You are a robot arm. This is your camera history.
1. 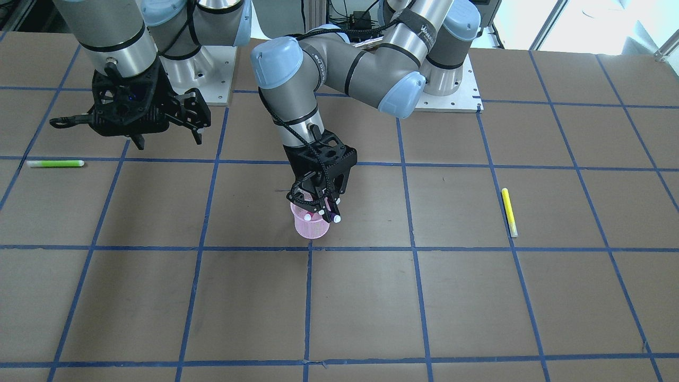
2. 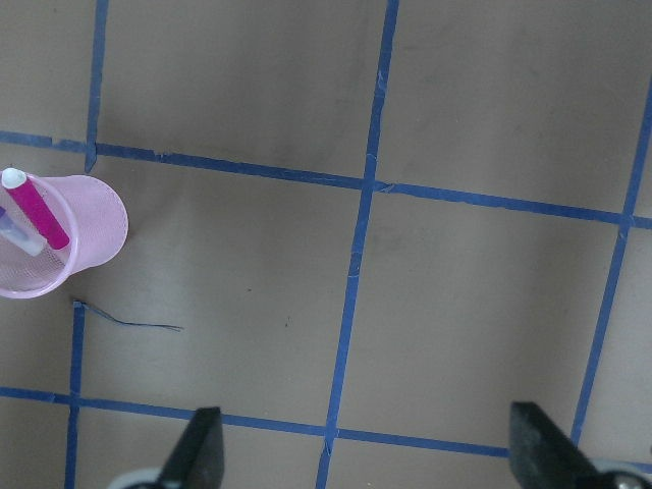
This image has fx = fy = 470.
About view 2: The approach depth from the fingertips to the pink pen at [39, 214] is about 0.18 metres.
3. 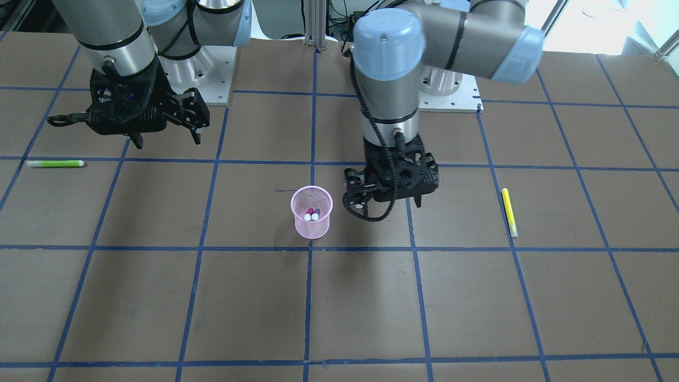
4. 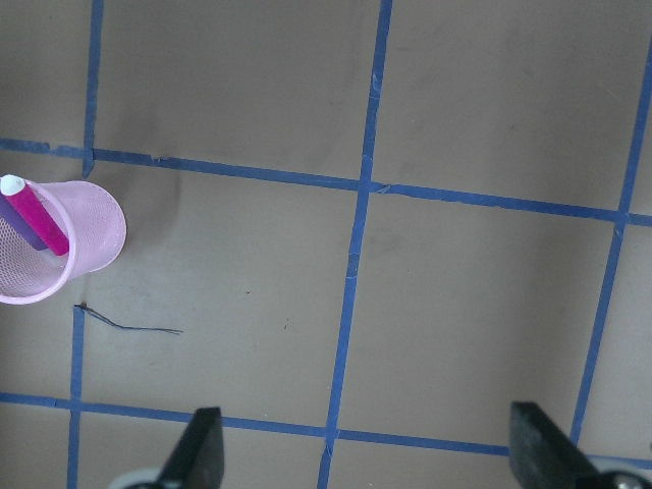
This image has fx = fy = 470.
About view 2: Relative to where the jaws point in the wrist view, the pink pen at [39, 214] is 0.06 metres up.
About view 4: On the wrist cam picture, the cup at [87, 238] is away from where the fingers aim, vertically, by 0.04 metres up.
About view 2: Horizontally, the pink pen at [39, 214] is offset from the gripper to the left.
